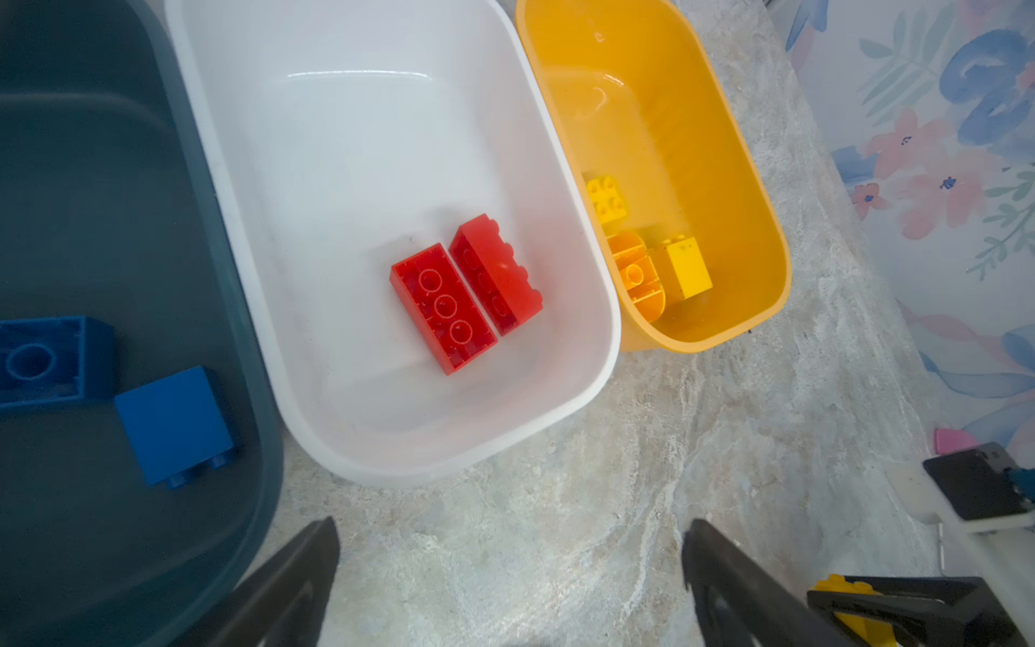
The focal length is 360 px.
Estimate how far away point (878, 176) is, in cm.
47.7
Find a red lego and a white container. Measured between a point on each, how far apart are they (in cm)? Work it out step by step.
Red lego: at (497, 279), depth ≈ 20.9 cm
White container: at (375, 126), depth ≈ 23.3 cm
Offset in the image plane ≈ 12.4 cm
Depth offset = 23.3 - 20.9 = 2.4 cm
Total distance = sqrt(offset in the image plane^2 + depth offset^2) = sqrt(12.4^2 + 2.4^2) = 12.6 cm
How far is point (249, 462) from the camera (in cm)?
17.3
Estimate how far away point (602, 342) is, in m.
0.19
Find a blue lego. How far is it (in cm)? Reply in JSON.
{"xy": [170, 412], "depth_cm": 15.7}
